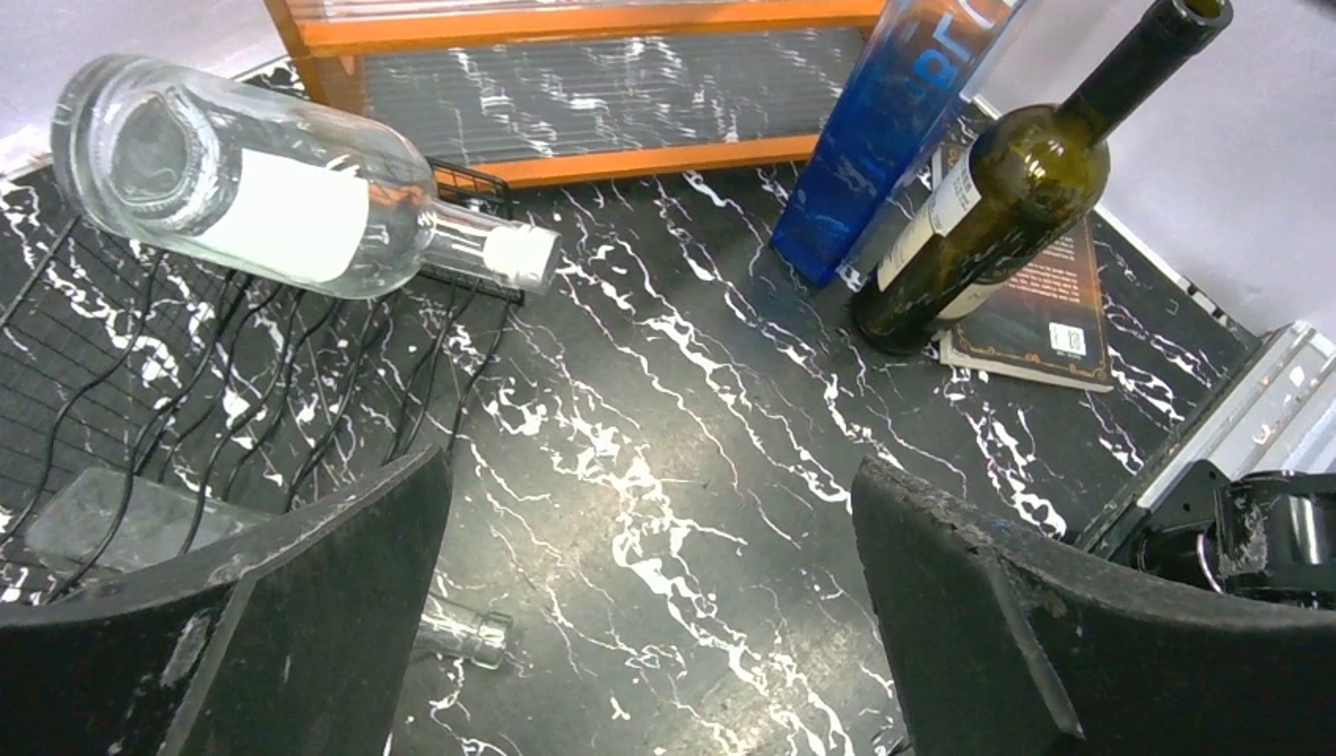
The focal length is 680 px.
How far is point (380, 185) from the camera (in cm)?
33.3
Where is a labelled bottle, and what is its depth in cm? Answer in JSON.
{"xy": [252, 180], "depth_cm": 32.9}
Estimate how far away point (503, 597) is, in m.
0.437
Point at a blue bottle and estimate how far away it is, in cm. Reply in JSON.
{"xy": [935, 38], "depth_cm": 35.1}
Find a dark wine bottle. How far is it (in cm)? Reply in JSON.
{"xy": [1023, 188], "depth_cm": 36.6}
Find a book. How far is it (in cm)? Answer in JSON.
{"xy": [1032, 334], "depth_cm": 54.8}
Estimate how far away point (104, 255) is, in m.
0.487
